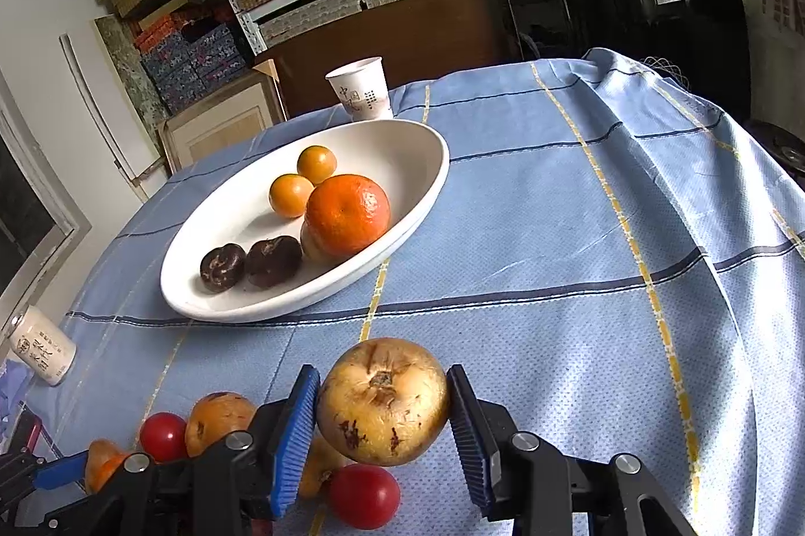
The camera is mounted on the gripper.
Making a collage where they overlap and the real depth order is kept, which of the brownish-yellow fruit at pixel column 383, row 399 or the orange at pixel column 347, row 214 goes in front? Format: JSON
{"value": "the brownish-yellow fruit"}
A gripper starting at the camera moves straight at a fixed speed. Which of the brownish-yellow fruit at pixel column 383, row 399 or the paper cup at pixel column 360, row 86 takes more time to reach? Format: JSON
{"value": "the paper cup"}
If this image were a map with north pointing up, which of the orange at pixel column 347, row 214 or the paper cup would lie further north? Format: JSON
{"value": "the paper cup"}
